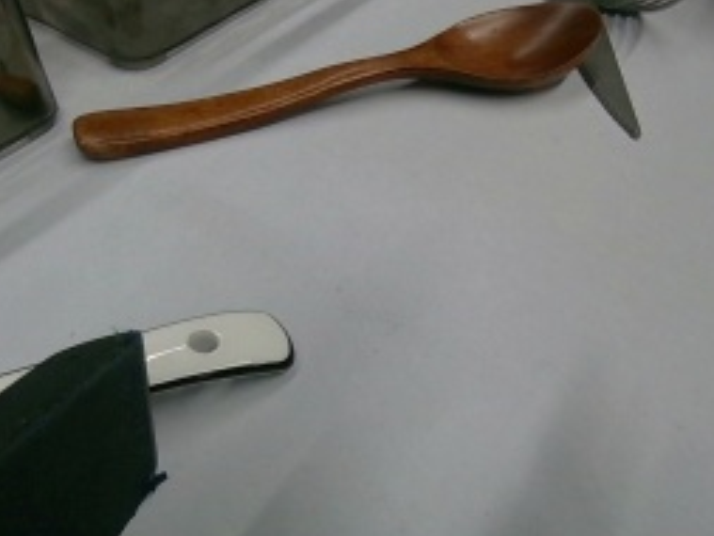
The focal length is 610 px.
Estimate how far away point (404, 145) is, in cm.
19.5
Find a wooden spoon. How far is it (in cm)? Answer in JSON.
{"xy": [512, 49], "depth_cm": 21.1}
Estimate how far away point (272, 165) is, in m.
0.182
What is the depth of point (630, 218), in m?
0.186
